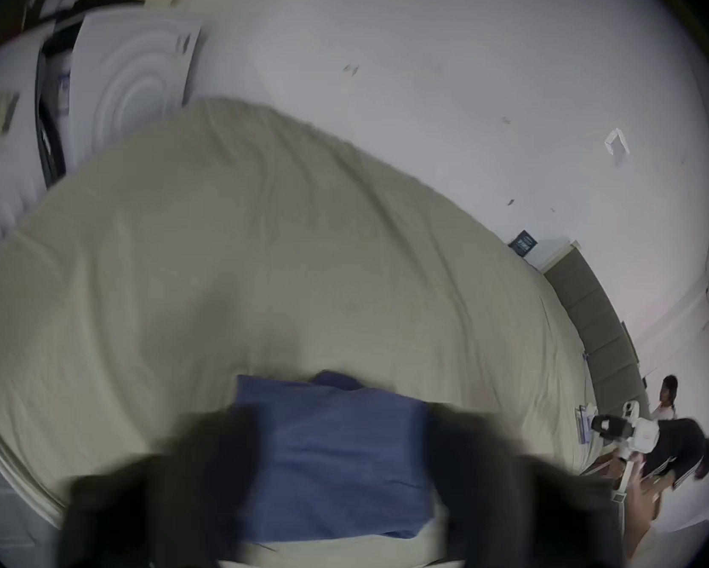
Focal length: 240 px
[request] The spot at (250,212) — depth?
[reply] 36.4 centimeters
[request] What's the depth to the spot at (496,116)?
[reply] 78.2 centimeters
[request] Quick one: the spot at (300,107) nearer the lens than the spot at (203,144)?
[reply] no
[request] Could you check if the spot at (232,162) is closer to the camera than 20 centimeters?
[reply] no
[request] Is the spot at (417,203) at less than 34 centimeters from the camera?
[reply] no
